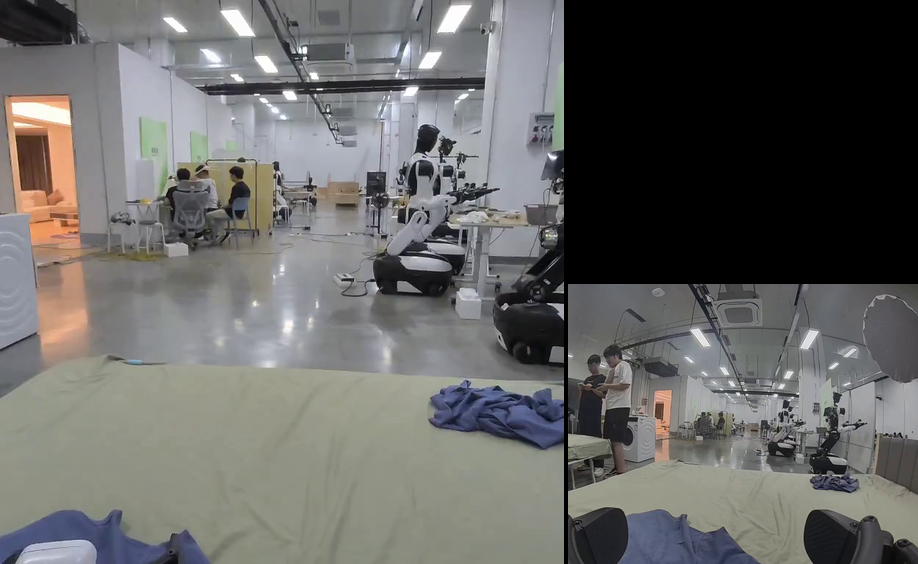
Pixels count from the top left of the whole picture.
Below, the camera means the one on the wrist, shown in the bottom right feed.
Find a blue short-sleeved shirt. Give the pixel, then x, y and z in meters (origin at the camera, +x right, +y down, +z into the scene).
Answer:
[679,559], at (-0.141, 0.330, 0.266)

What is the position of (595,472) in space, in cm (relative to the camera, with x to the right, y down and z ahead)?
(-189.6, 61.1, 137.2)

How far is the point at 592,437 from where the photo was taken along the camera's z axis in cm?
123.2

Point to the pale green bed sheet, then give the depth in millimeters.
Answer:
(754,496), 724 millimeters

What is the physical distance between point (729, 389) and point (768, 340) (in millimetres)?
3400

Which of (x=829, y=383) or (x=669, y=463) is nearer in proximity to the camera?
(x=669, y=463)

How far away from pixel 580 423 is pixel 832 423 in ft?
13.403

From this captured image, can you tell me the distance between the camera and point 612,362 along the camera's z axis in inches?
56.20

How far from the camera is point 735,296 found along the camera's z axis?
2.649 metres

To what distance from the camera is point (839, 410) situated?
98.78 inches

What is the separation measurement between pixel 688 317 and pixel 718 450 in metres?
5.531

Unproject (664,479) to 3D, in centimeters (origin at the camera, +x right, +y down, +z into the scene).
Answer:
(-45.0, 32.4, 80.3)

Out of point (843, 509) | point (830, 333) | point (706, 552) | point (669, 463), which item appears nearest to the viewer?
point (706, 552)

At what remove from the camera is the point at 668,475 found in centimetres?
87.9

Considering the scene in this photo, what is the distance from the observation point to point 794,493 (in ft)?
2.597

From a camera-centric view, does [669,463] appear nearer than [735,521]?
No

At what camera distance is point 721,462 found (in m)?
3.425

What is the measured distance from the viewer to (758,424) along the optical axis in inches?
331.62

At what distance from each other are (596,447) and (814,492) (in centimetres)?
188.9
